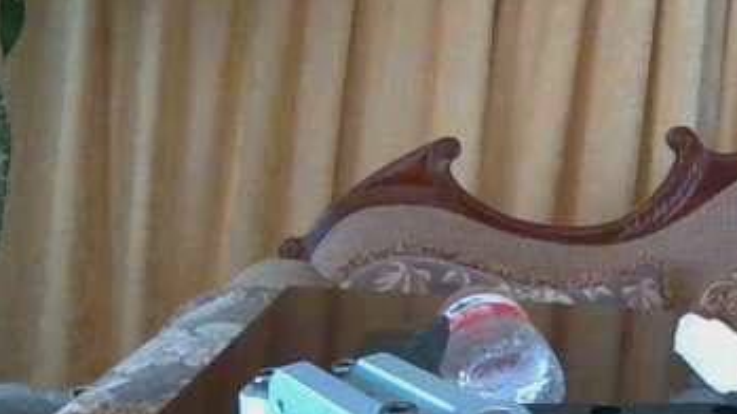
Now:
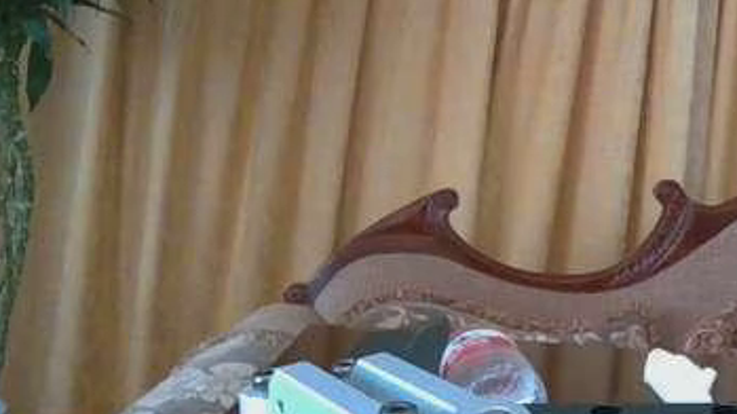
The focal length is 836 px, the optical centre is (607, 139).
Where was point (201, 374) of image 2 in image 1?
[186, 336]
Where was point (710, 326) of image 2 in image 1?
[727, 279]
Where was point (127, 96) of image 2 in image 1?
[111, 42]
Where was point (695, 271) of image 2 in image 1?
[710, 222]
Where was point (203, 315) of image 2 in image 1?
[200, 269]
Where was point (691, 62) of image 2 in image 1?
[703, 3]
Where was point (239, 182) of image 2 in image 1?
[232, 133]
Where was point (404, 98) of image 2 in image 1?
[402, 43]
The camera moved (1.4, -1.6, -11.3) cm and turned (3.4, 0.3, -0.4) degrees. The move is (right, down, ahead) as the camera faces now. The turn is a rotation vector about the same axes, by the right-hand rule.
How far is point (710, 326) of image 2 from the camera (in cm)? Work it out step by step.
Match in image 1: (727, 279)
Lens distortion: small
With the camera's turn undone = (727, 279) rotated by (-3.4, -0.3, 0.4) degrees = (723, 331)
Disparity in x = 723 − 710 = 13 px
Pixels from centre = 723 − 607 = 116 px
Depth = (focal length × move right − pixels from centre × move ahead) / disparity = (836 × 1.4 − 116 × (-11.3)) / 13 = (1170.4 − (-1310.8)) / 13 = 2481.2 / 13 = 190.9 cm
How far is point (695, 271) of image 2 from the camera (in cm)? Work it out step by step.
Match in image 1: (710, 222)
Lens distortion: small
With the camera's turn undone = (710, 222) rotated by (-3.4, -0.3, 0.4) degrees = (706, 273)
Disparity in x = 706 − 695 = 11 px
Pixels from centre = 706 − 607 = 99 px
Depth = (focal length × move right − pixels from centre × move ahead) / disparity = (836 × 1.4 − 99 × (-11.3)) / 11 = (1170.4 − (-1118.7)) / 11 = 2289.1 / 11 = 208.1 cm
